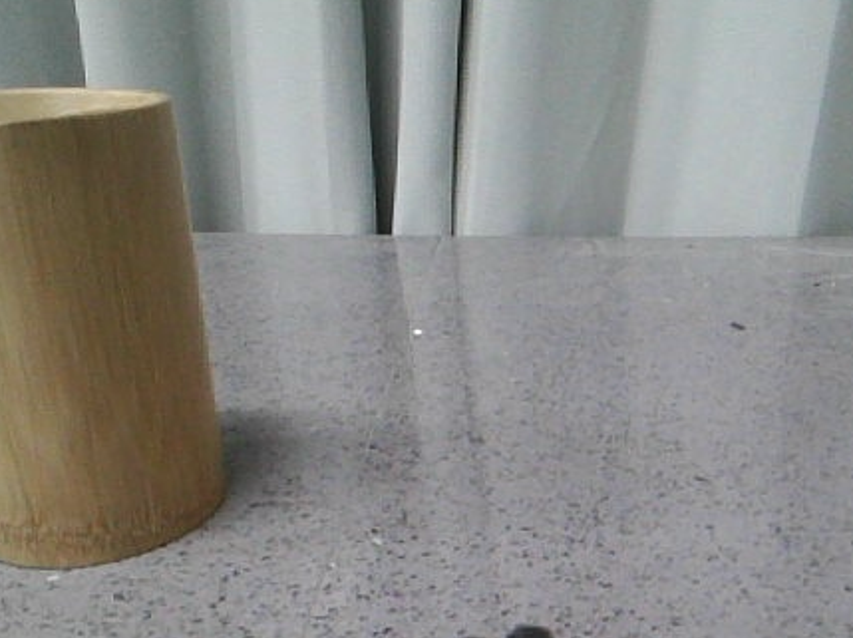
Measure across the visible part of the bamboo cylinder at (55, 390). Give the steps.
Actual size ≈ 14.8 cm
Endpoints: (13, 88), (80, 566)
Size in the image = sqrt((80 - 13)^2 + (566 - 88)^2) = 483 px
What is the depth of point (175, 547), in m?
0.303
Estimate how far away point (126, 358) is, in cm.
27.3
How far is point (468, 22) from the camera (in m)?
0.621
